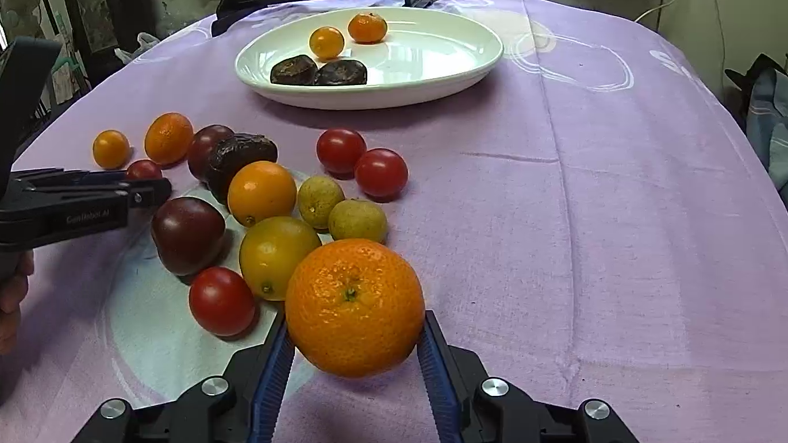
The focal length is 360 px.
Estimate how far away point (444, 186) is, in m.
0.202
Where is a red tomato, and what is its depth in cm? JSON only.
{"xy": [222, 301], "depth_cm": 14.0}
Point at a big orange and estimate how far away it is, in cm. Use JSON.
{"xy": [353, 301], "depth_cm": 10.0}
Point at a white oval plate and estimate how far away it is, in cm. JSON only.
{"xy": [433, 55], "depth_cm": 32.0}
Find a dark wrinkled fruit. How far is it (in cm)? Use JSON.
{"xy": [238, 151], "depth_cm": 18.8}
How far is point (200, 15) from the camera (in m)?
1.216
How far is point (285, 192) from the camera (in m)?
0.180
